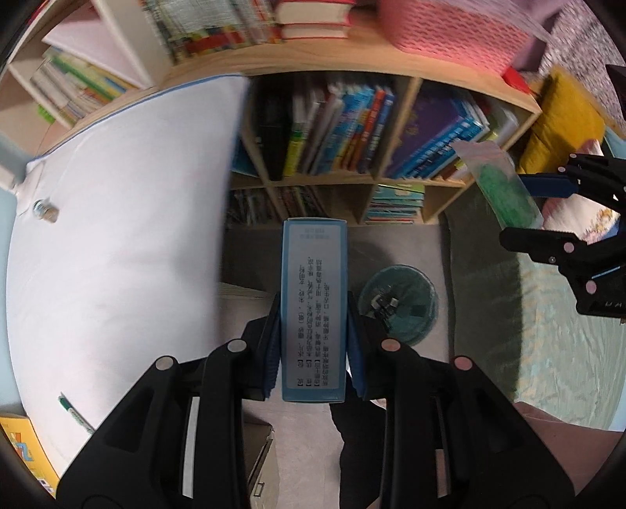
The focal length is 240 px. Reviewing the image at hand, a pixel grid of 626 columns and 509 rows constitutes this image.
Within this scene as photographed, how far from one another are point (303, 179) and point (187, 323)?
0.50 meters

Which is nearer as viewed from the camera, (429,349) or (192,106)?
(192,106)

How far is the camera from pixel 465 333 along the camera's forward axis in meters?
0.71

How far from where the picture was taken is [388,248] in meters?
0.93

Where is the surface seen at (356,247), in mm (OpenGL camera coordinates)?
(166, -9, -937)

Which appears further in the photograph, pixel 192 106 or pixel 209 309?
pixel 192 106

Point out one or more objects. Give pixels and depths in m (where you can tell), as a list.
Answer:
- pen (74,415)
- yellow book (23,450)
- bag (398,303): 0.808 m
- bed (555,333)
- pink basket (449,35)

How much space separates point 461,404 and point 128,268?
25.4cm

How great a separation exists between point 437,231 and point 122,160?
104.8 centimetres

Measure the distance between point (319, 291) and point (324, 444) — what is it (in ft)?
3.37

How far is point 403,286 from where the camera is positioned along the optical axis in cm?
77.7

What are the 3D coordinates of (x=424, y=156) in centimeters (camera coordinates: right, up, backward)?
(25.1, 20.2, -48.2)

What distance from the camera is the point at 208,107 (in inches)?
8.70

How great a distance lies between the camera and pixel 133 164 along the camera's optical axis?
208 millimetres

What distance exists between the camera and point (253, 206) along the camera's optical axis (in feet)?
2.57

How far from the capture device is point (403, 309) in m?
0.78

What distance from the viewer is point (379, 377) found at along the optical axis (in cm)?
6.6

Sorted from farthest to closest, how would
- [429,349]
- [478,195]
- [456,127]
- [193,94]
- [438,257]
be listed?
1. [438,257]
2. [429,349]
3. [478,195]
4. [456,127]
5. [193,94]
